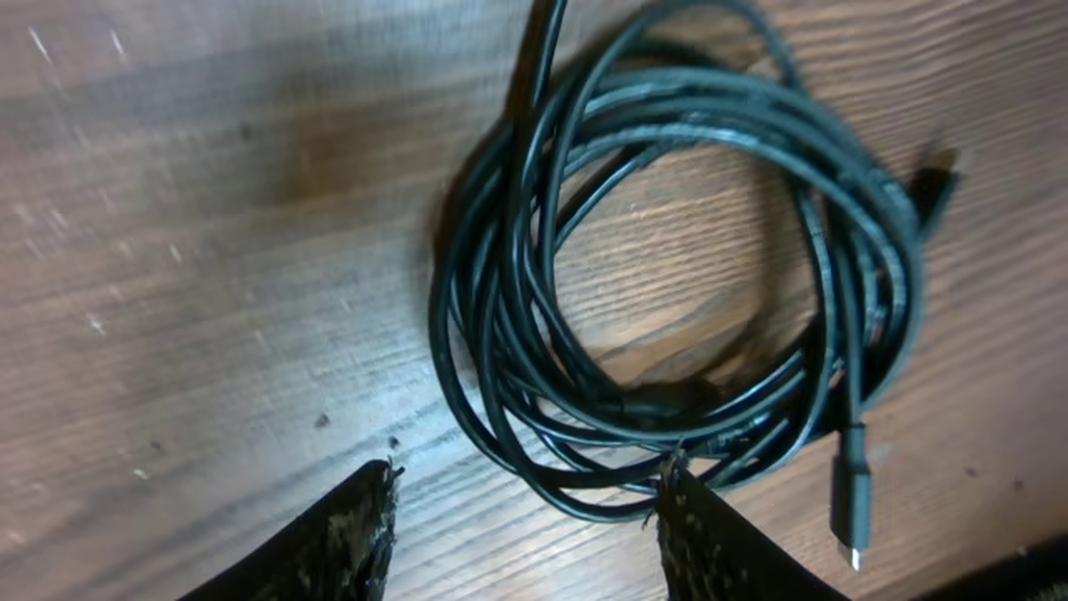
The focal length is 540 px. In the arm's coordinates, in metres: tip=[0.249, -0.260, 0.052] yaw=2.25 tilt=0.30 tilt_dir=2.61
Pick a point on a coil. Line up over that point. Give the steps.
Coil: pixel (468, 309)
Going straight down, the gripper lands at: (478, 365)
Gap right in the image: about -0.001 m
Gap up in the image: about 0.014 m
Image right, in the arm's axes = (cos(yaw), sin(yaw)) = (cos(2.25), sin(2.25)) = (-0.628, 0.778)
Image up, in the arm's axes = (-sin(yaw), cos(yaw)) = (-0.778, -0.628)
Move = gap right * image right + gap up * image up = -0.001 * (-0.628, 0.778) + 0.014 * (-0.778, -0.628) = (-0.010, -0.010) m
New position = tip + move = (0.249, -0.260) + (-0.010, -0.010) = (0.239, -0.270) m
Length of the move = sqrt((-0.010)^2 + (-0.010)^2) = 0.014 m
Lined up to begin with (within 0.02 m)? 0.014 < 0.02, so yes
